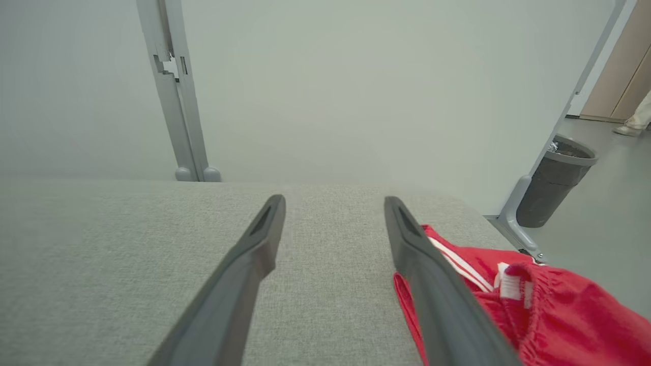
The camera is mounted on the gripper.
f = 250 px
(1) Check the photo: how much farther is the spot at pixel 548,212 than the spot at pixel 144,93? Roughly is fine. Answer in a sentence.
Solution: I'd say 15 in.
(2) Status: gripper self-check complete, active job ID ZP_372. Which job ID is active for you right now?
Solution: The active job ID is ZP_372.
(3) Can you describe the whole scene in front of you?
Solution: My two gripper fingers reach out over a speckled grey surface, with a piece of red fabric with white stripes lying on the right. Pale panels in grey metal frames stand behind the surface. Past them on the right, a dark bin sits on a grey floor, and part of a person's leg and shoe shows at the edge.
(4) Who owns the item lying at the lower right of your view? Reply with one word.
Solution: Unknown
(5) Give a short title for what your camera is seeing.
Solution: Gripper Over a Grey Surface
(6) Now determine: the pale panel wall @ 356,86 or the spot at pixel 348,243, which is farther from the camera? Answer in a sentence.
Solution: It's the pale panel wall @ 356,86.
